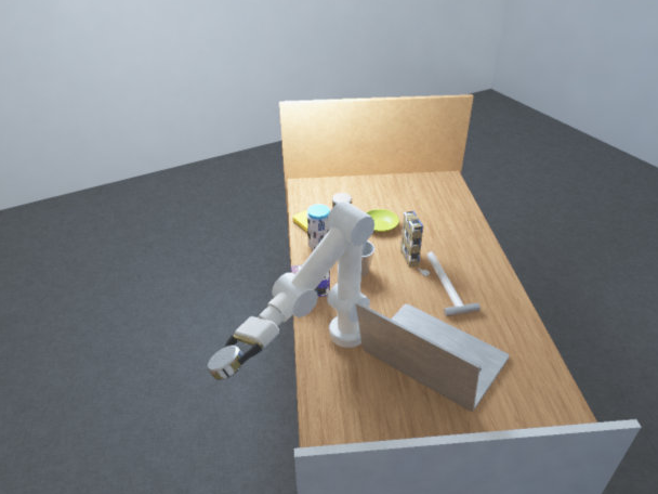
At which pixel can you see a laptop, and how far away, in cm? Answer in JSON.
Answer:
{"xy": [430, 355], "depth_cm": 132.3}

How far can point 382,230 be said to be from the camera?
1.964 metres

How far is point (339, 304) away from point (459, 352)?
37.1cm

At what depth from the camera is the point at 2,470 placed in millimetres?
2120

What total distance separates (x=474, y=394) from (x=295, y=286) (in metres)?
0.515

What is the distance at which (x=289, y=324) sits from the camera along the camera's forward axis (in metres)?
2.736

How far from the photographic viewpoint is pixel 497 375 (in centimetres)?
146.6

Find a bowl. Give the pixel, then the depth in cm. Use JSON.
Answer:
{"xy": [383, 219], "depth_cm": 206.4}

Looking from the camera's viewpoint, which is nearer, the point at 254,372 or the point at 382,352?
the point at 382,352

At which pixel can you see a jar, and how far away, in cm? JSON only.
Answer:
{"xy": [317, 224], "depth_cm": 184.6}

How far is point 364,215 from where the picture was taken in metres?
1.314

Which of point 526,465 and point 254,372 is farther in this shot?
point 254,372

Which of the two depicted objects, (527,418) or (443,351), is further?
(527,418)

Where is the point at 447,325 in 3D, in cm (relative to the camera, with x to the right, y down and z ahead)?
(35.5, 23.5, 160.9)

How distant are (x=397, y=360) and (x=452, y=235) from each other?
0.696 metres

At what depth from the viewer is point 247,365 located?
2.526 metres

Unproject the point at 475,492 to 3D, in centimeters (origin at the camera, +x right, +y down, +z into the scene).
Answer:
(35.9, 60.0, 131.0)

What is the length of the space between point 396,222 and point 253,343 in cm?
90.4

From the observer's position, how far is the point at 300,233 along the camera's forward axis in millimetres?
2006

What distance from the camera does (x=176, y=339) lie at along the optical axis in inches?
104.74

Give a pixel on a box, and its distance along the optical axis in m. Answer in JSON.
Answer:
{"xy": [411, 238], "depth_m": 1.769}
